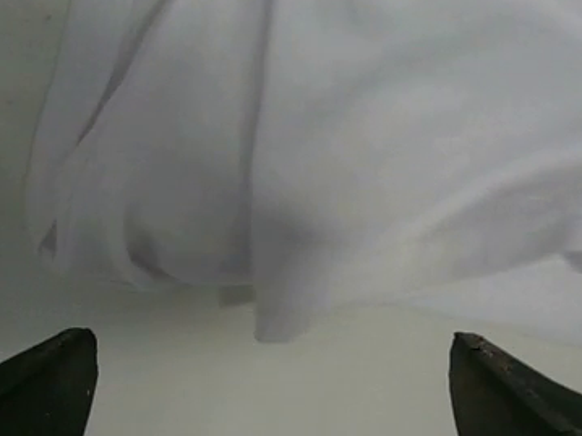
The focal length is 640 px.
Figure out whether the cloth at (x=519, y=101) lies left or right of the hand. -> Right
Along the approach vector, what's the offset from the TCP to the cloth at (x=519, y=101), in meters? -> Roughly 0.096 m
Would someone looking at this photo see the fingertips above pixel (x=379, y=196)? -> No
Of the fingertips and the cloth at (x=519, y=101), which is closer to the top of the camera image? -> The cloth at (x=519, y=101)
